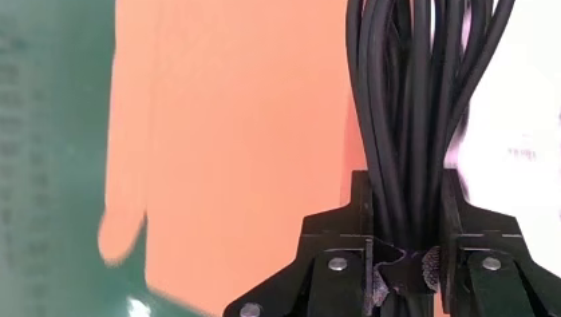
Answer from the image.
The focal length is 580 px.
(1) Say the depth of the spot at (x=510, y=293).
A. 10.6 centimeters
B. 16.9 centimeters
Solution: A. 10.6 centimeters
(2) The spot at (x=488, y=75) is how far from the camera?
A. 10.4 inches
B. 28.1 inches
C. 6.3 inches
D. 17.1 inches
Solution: A. 10.4 inches
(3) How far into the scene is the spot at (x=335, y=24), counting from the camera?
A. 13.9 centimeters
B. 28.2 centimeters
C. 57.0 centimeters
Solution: B. 28.2 centimeters
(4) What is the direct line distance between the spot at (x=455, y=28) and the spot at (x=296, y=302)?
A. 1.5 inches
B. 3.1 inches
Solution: B. 3.1 inches
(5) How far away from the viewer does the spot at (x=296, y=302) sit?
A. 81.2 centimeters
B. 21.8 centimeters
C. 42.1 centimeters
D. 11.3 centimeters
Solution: D. 11.3 centimeters
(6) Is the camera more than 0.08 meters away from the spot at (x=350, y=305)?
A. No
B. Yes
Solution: B. Yes
